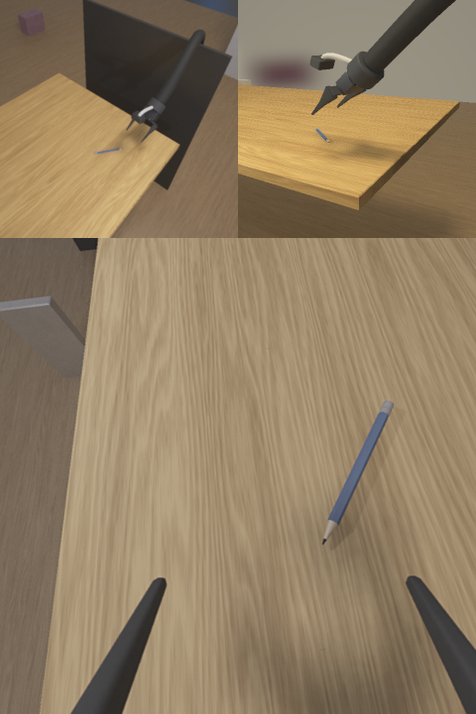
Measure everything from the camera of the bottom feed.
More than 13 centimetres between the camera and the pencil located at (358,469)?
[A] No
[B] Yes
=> [B]
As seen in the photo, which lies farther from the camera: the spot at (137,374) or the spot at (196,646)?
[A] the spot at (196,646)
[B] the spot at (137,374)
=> [B]
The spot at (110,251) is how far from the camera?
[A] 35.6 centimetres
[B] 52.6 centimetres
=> [A]
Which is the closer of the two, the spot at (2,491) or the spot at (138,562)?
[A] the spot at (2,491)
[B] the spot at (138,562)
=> [B]
